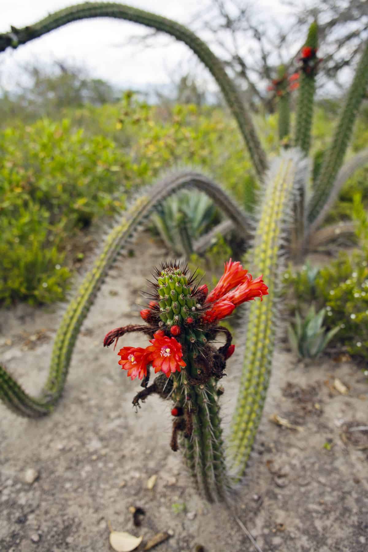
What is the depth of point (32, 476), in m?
0.78
